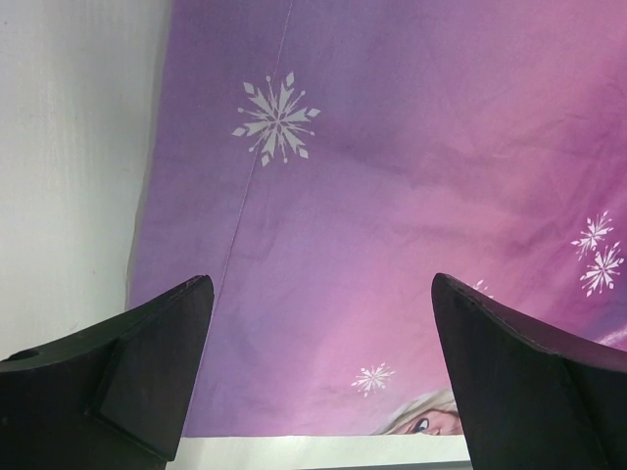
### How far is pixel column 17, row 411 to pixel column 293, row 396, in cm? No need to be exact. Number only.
25

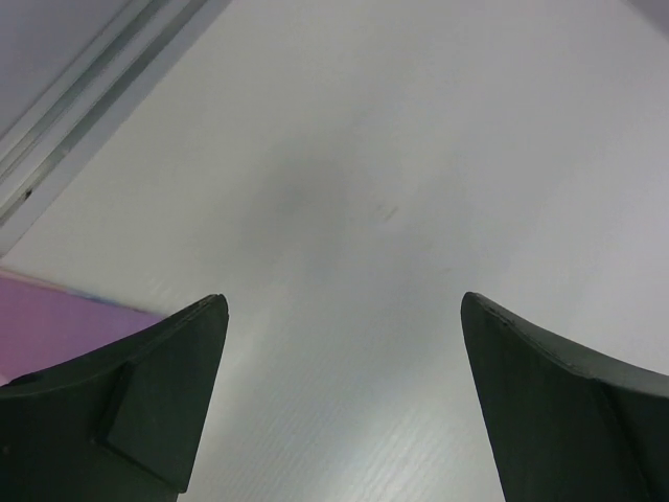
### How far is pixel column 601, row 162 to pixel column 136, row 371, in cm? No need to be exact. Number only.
31

